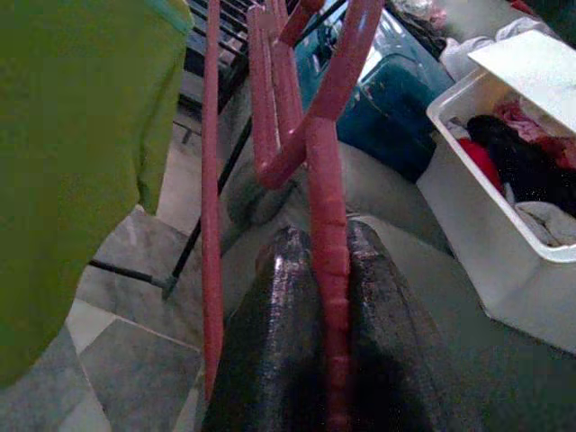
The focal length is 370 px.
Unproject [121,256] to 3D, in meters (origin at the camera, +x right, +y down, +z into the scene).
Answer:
(-0.390, 0.105, 0.848)

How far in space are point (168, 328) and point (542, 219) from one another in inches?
29.12

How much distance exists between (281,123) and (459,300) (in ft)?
1.47

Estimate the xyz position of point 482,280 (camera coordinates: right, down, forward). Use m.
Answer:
(0.270, 0.095, 0.501)

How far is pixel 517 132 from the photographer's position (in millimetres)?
548

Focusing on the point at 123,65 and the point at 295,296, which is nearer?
the point at 295,296

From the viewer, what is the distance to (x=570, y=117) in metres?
0.43

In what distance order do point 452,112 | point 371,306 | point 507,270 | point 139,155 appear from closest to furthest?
point 371,306 < point 139,155 < point 507,270 < point 452,112

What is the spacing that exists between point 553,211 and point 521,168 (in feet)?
0.26

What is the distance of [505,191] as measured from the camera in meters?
0.55

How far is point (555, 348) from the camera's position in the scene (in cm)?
51.8

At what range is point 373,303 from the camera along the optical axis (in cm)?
6.1

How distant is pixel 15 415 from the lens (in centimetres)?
59.5

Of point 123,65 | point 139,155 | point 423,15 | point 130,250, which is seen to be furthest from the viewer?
point 423,15

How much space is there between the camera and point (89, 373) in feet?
2.25

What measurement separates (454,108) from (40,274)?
2.016 feet

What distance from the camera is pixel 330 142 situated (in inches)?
3.04

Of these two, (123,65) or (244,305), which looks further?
(123,65)

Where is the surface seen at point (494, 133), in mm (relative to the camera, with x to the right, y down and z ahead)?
(326, -124, 571)

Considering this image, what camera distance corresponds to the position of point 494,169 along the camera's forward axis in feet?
1.84

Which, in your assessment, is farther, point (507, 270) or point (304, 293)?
point (507, 270)

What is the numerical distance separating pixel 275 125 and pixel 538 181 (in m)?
0.55

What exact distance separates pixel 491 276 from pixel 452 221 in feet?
0.38
